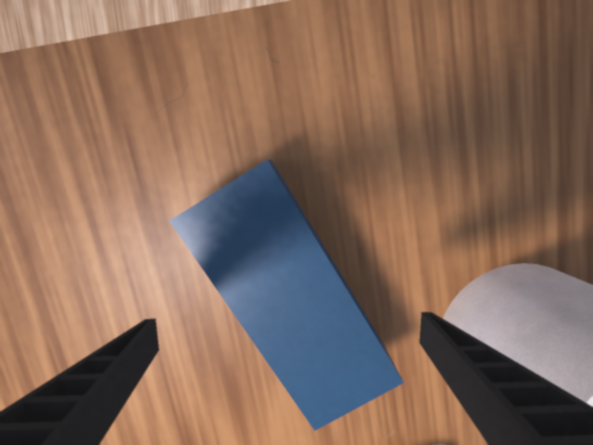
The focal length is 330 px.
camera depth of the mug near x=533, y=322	12.7cm
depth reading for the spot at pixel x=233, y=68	14.9cm
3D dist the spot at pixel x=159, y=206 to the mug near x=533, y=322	16.7cm
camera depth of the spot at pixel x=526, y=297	13.9cm
